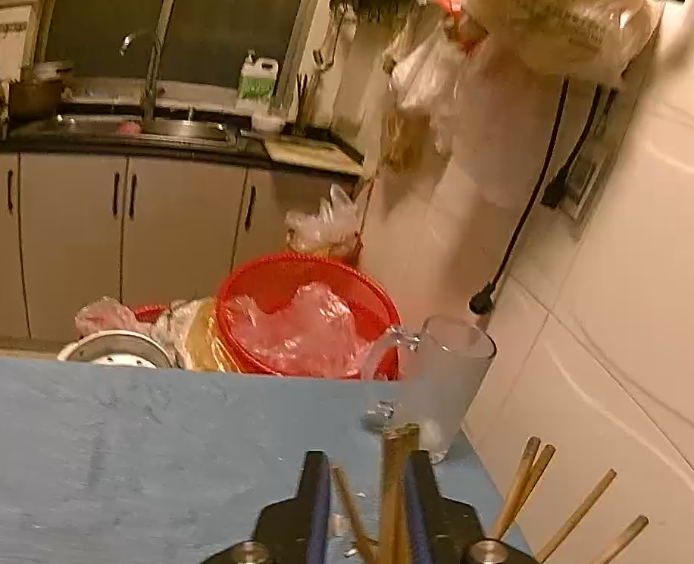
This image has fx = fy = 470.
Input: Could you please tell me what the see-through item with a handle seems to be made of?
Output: Clear glass or plastic
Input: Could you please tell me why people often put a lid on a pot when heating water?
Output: A lid keeps the heat in, so the water boils sooner.
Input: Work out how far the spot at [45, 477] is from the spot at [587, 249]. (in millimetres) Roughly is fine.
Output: 652 mm
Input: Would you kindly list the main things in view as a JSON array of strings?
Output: ["mug", "thin wooden sticks", "gripper jaws", "blue tabletop", "red basket", "plastic bags", "sink", "faucet", "cabinets", "bottle", "black power cords", "tiled wall"]
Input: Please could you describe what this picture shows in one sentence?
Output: A gripper holds thin wooden sticks over a blue tabletop with a clear mug on it, in a kitchen with a red basket, plastic bags, cabinets and a sink behind.
